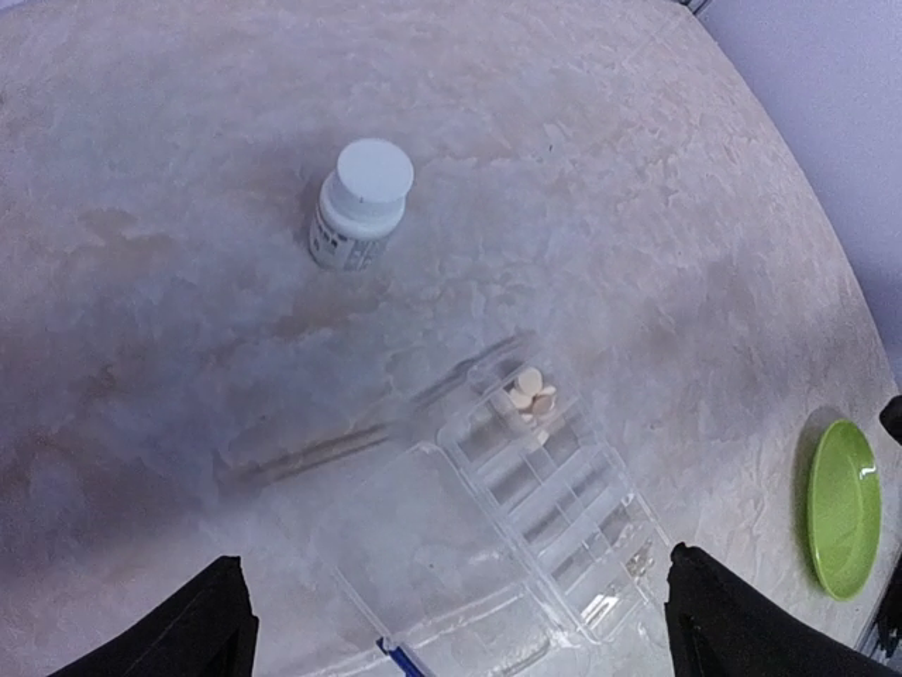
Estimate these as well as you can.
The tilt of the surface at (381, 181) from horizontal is 2°.
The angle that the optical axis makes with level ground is 62°.
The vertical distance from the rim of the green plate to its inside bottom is 0.011 meters.
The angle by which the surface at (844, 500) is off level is 1°.
